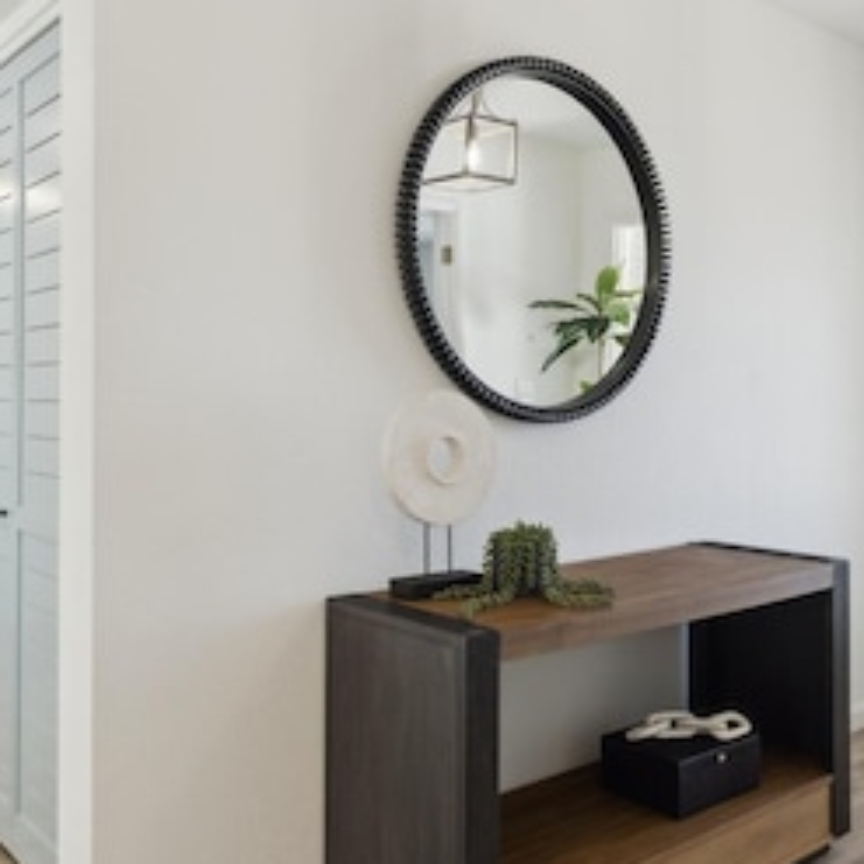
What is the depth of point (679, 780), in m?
2.487
